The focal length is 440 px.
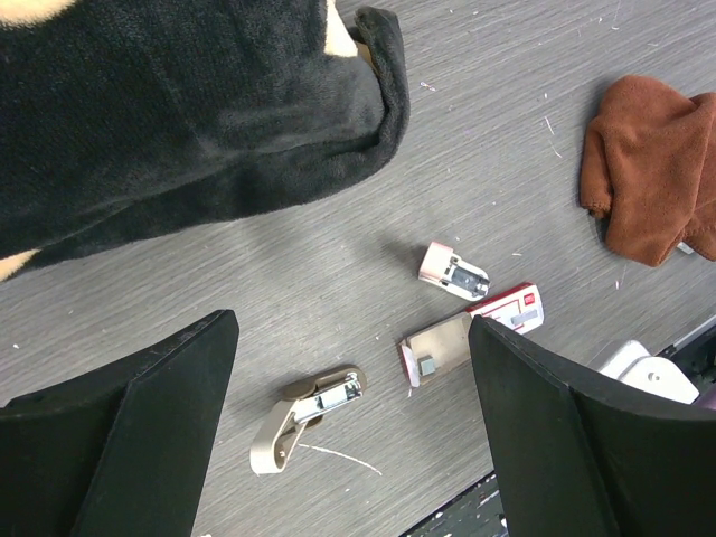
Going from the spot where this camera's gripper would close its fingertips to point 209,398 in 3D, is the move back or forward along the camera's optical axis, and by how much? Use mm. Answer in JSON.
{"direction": "back", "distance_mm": 27}

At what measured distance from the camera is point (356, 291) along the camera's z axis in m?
0.337

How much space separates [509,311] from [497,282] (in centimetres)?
2.7

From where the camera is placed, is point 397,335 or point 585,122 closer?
point 397,335

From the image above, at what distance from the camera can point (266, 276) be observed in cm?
31.4

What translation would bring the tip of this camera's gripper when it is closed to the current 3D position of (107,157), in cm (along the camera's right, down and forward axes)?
(-9.8, -6.2, 2.5)

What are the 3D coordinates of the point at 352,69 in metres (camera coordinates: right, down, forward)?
(-0.003, -0.104, 0.226)

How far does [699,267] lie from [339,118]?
0.440m

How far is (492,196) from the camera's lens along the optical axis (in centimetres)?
36.6

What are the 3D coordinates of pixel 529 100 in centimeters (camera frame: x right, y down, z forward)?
(14.4, -14.3, 36.6)

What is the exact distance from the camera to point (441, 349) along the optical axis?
36.6cm

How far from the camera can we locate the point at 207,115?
0.610 feet

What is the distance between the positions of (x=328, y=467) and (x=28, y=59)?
318mm

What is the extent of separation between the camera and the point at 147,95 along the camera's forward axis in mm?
164

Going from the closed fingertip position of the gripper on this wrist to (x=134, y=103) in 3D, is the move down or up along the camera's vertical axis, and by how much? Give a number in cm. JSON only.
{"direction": "up", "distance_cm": 8.0}

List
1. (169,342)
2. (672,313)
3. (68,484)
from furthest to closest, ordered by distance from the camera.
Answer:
(672,313) > (169,342) > (68,484)

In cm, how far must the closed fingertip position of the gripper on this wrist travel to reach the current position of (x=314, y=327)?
18.5

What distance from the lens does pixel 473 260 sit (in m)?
0.368

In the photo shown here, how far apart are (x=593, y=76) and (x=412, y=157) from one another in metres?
0.192

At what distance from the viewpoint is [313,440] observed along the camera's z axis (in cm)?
34.1

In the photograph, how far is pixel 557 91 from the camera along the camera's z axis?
37.4 cm

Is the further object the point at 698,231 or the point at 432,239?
the point at 698,231

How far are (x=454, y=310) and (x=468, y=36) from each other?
8.61 inches

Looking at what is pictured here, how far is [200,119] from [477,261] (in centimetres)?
25.5

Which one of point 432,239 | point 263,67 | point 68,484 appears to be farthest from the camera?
point 432,239

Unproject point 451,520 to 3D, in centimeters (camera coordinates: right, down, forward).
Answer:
(8.4, 22.6, 39.3)

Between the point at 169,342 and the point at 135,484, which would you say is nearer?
the point at 135,484
